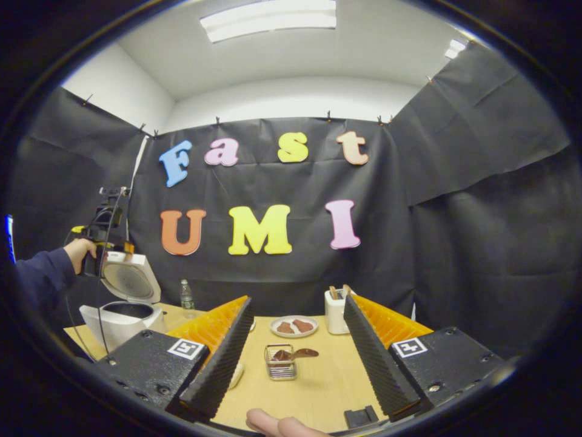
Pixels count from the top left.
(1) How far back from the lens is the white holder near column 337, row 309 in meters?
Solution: 0.621 meters.
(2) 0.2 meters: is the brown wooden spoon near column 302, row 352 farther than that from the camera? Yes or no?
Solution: Yes.
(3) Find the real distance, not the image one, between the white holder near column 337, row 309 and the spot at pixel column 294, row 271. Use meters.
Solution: 0.412 meters.
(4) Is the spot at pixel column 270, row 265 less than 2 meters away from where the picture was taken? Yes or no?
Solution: Yes.
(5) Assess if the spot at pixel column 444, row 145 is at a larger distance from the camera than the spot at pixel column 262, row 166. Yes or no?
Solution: No.
